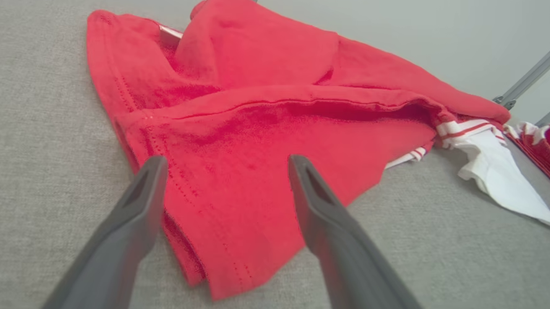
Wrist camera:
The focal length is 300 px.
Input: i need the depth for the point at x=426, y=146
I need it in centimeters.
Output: 26.5 centimeters.
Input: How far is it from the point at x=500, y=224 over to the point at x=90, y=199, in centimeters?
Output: 28.5 centimeters.
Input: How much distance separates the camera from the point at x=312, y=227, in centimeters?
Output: 8.5 centimeters.
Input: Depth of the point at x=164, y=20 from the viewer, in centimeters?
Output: 28.2 centimeters.
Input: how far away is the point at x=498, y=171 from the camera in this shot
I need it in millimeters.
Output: 296 millimeters.
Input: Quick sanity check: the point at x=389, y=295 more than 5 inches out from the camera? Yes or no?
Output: No.
